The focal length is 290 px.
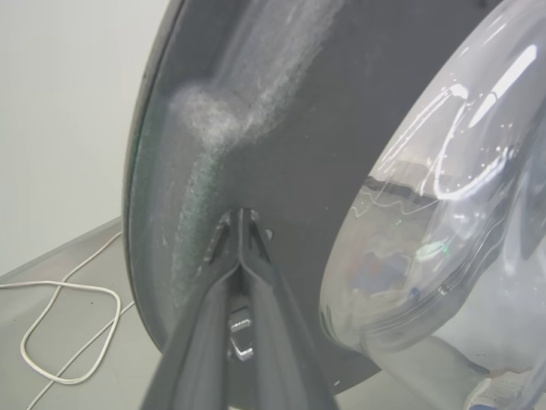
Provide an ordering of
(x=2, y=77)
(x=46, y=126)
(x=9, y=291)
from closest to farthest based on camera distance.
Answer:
(x=2, y=77) < (x=46, y=126) < (x=9, y=291)

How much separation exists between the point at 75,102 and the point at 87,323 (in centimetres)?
53.2

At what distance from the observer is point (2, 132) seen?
56.6 centimetres

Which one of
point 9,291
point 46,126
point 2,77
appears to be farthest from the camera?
point 9,291

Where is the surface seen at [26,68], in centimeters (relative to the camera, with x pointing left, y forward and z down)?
(51.4, 55.3, -28.5)

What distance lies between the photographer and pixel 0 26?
492 millimetres

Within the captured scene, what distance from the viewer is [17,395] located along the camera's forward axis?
0.527 m

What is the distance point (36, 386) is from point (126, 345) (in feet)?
0.598

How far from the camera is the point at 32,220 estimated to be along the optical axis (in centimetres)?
68.9

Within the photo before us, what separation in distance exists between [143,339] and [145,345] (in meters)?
0.017

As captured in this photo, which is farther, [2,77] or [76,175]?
[76,175]

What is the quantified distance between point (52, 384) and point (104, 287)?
0.253 meters

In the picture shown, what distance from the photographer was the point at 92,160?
2.442ft

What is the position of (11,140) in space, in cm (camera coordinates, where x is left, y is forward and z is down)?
(57.3, 58.5, -14.2)

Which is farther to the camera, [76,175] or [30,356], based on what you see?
[76,175]

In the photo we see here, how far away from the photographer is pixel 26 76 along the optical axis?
55.9 cm

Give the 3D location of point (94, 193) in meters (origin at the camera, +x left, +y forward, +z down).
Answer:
(0.506, 0.789, -0.031)

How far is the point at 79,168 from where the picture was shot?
0.728 metres

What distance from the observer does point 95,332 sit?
0.652 meters

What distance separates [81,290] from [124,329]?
0.199 meters

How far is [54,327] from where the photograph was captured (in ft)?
2.160

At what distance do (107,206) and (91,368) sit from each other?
0.439m

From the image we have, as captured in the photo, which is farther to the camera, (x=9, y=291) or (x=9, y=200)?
(x=9, y=291)
